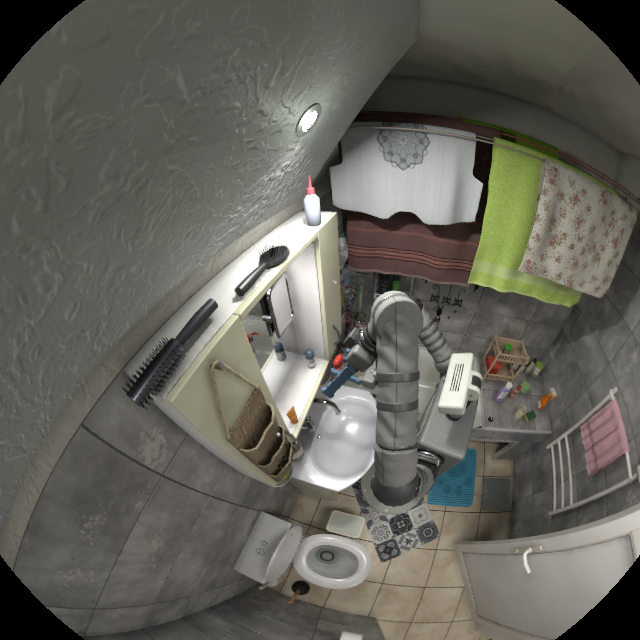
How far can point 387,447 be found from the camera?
1.135ft

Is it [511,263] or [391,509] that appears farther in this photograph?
[391,509]

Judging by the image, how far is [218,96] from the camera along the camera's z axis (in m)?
0.165

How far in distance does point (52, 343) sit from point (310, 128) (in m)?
0.598

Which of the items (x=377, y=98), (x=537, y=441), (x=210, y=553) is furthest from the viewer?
(x=537, y=441)

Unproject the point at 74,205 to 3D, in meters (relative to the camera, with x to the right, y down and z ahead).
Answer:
(-0.208, -0.097, 0.108)

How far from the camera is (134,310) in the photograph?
304 millimetres

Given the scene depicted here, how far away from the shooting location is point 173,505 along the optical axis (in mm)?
399

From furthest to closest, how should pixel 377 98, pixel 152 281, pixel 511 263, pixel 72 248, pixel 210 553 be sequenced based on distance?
1. pixel 377 98
2. pixel 511 263
3. pixel 210 553
4. pixel 152 281
5. pixel 72 248

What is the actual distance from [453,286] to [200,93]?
1.645m

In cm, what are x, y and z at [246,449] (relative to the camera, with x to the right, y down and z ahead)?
(-16.1, 28.4, 45.5)

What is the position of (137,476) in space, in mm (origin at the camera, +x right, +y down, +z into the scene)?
(-375, 322, 314)

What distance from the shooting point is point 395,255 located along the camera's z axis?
107.2 centimetres

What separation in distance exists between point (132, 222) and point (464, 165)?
3.118 feet

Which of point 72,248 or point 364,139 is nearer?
point 72,248

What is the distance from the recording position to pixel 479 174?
686 millimetres

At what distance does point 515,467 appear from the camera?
1.340 metres

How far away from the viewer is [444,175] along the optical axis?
2.202ft

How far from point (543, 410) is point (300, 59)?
2.317m

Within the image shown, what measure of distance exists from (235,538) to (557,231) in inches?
70.09

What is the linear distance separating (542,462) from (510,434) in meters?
0.452

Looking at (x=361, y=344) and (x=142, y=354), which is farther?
(x=361, y=344)

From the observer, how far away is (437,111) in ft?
2.601
